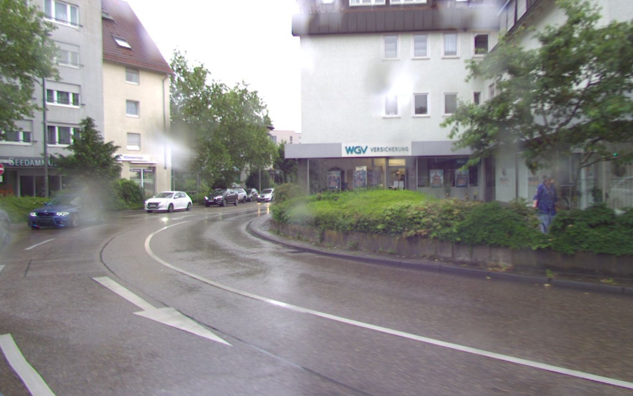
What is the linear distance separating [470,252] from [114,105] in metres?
34.5

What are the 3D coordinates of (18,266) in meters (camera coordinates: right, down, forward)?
(-6.35, 1.42, 9.88)

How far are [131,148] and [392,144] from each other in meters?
24.8

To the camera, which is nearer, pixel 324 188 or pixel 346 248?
pixel 346 248

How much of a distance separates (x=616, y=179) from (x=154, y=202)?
2786 centimetres

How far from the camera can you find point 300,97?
71.3 ft

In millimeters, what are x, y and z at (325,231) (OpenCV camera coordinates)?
(273, 921, 12376)

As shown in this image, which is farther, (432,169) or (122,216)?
(122,216)

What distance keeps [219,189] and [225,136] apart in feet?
23.5

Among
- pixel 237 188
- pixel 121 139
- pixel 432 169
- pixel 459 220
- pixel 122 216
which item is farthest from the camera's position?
pixel 237 188

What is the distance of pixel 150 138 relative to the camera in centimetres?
3850

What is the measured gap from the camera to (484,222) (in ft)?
26.4

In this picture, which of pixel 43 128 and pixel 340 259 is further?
pixel 43 128

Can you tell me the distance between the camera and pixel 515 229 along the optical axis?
761 cm

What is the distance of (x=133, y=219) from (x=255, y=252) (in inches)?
677

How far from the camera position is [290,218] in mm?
14826

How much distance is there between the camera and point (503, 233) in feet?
25.5

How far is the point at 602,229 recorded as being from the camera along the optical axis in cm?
683

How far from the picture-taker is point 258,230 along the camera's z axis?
59.3ft

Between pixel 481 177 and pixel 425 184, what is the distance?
4246 mm

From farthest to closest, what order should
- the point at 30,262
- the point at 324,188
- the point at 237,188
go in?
the point at 237,188 > the point at 324,188 > the point at 30,262

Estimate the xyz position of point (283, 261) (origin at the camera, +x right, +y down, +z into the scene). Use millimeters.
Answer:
(-1107, 2091, 15031)

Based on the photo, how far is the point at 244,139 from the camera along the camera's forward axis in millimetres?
49760
